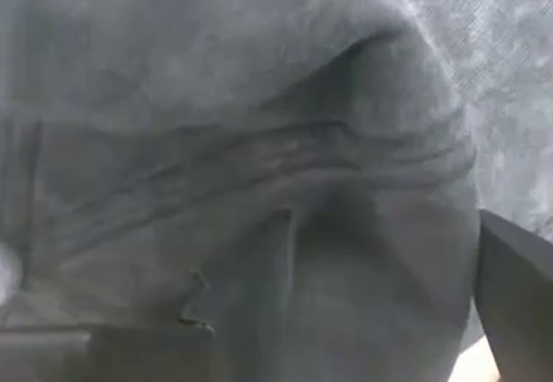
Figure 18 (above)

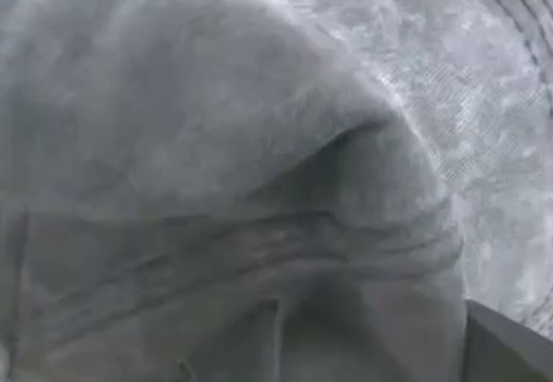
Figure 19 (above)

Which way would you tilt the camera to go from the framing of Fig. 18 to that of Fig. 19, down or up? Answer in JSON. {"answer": "up"}
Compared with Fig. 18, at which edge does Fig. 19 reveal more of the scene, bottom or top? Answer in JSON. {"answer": "top"}
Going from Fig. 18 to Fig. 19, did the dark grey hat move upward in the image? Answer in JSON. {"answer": "no"}
